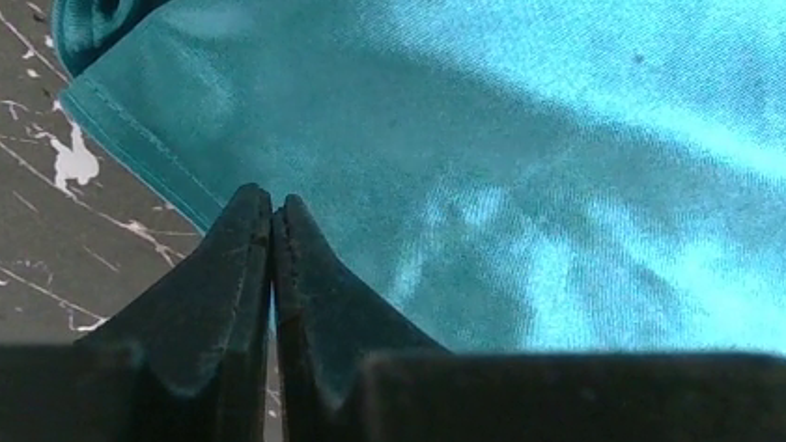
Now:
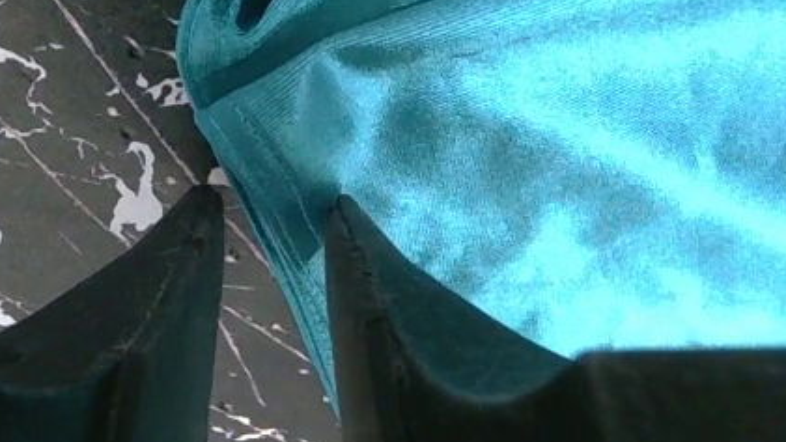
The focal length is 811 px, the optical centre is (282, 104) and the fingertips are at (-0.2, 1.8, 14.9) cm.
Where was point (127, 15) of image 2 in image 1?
out of view
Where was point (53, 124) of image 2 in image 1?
out of view
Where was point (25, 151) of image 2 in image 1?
out of view
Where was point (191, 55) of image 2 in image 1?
[66, 43]
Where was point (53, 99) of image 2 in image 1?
out of view
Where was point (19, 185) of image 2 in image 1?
out of view
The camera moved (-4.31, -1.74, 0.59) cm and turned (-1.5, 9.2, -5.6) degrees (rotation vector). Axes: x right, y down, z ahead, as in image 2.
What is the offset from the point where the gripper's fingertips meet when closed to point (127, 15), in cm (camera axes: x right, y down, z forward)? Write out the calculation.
In image 1: out of view, so can't triangulate
Depth ~ 13.4 cm
Right of the camera = (x - centre x) * depth / focal length = (127 - 282) * 13.4 / 811 = -2.6 cm
Down from the camera = (y - centre y) * depth / focal length = (15 - 104) * 13.4 / 811 = -1.5 cm
From the fingertips = (right, down, depth) - fingertips = (-2.6, -1.5, 13.4) - (-0.2, 1.8, 14.9) = (-2.4, -3.3, -1.5) cm
Is that point where the fingertips would close? no
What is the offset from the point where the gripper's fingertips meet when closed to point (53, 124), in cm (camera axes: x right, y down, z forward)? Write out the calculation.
In image 1: out of view, so can't triangulate
Depth ~ 14.4 cm
Right of the camera = (x - centre x) * depth / focal length = (53 - 282) * 14.4 / 811 = -4.1 cm
Down from the camera = (y - centre y) * depth / focal length = (124 - 104) * 14.4 / 811 = 0.4 cm
From the fingertips = (right, down, depth) - fingertips = (-4.1, 0.4, 14.4) - (-0.2, 1.8, 14.9) = (-3.9, -1.4, -0.5) cm
Is that point where the fingertips would close? maybe
